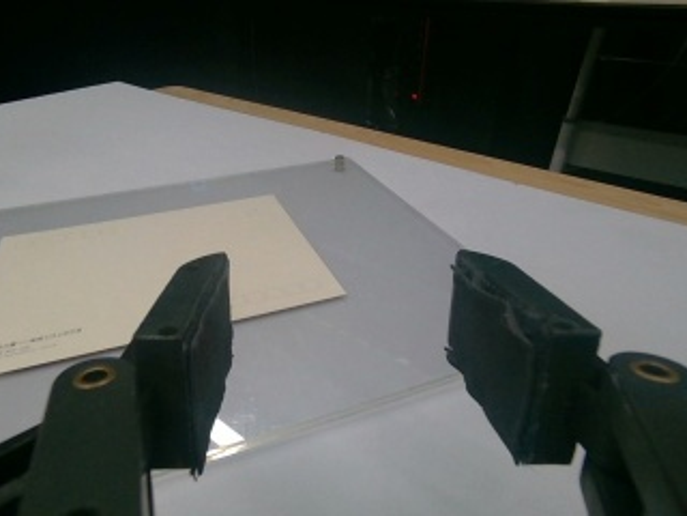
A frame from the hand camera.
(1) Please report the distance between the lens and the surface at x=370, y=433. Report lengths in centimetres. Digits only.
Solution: 17.8
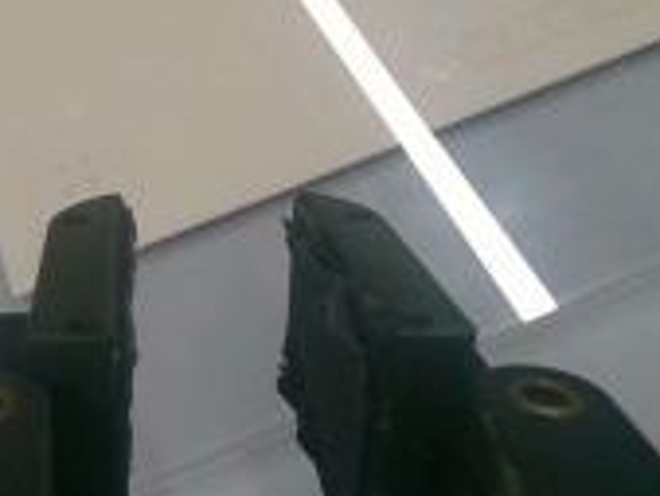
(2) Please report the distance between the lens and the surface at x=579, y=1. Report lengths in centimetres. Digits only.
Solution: 26.4
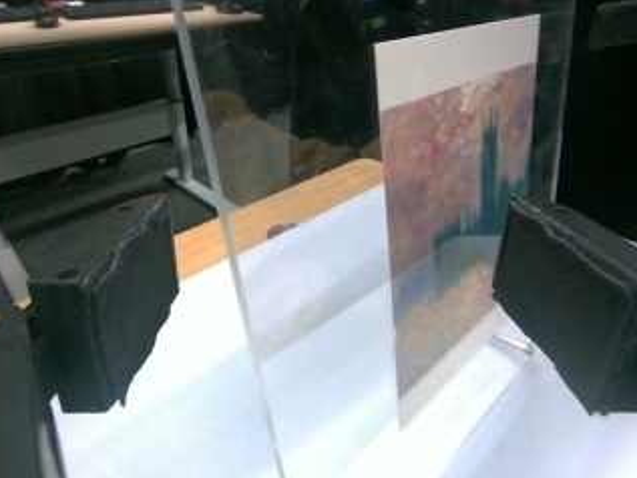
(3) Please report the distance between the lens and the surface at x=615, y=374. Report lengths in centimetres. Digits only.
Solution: 7.8
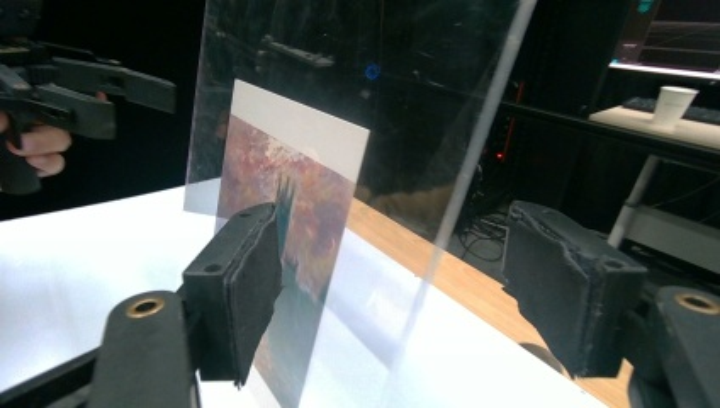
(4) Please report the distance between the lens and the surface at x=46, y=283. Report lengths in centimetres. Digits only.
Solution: 39.3
